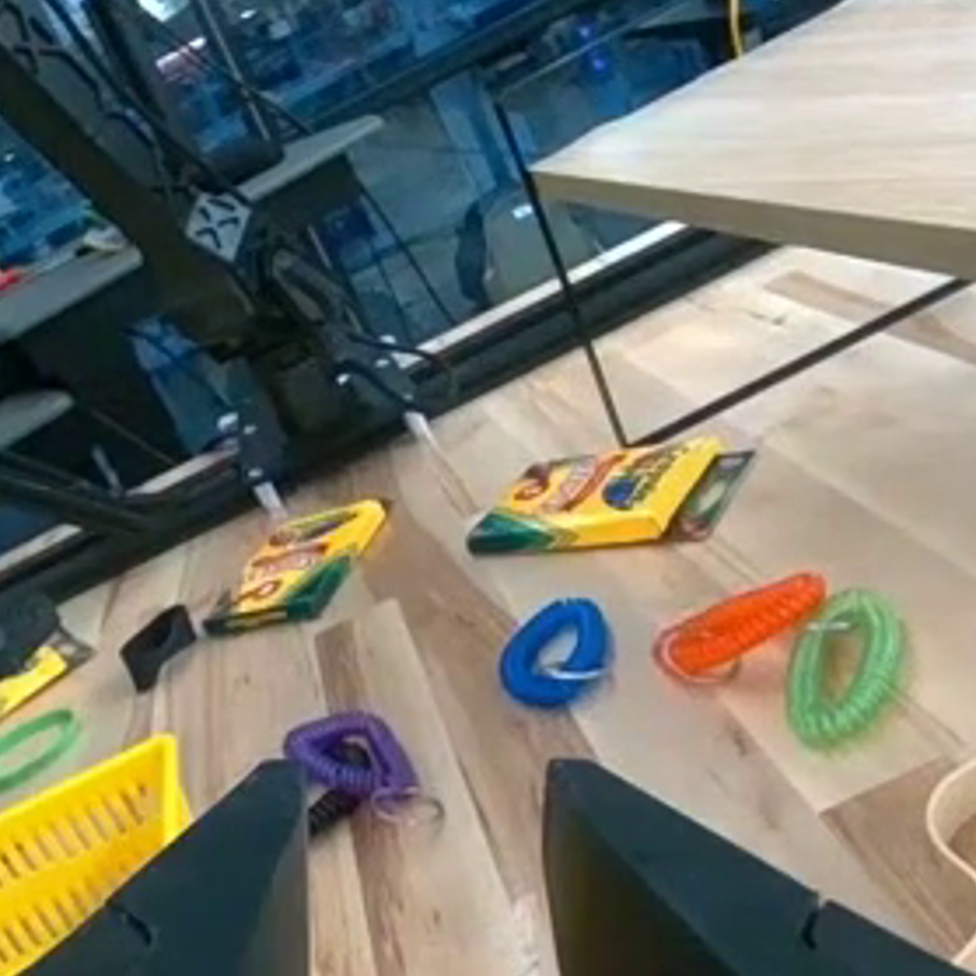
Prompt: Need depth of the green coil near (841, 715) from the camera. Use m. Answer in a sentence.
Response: From the viewpoint of this photo, the green coil near (841, 715) is 0.33 metres away.

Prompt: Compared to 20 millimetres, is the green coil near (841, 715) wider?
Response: Yes

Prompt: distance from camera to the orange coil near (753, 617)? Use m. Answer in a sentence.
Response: In camera coordinates, the orange coil near (753, 617) has a depth of 0.38 metres.

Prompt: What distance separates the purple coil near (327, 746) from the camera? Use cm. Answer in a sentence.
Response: The purple coil near (327, 746) lies at roughly 42 centimetres from the camera.

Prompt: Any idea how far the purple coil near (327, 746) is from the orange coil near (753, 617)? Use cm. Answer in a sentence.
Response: The straight-line distance between the purple coil near (327, 746) and the orange coil near (753, 617) is 16 centimetres.

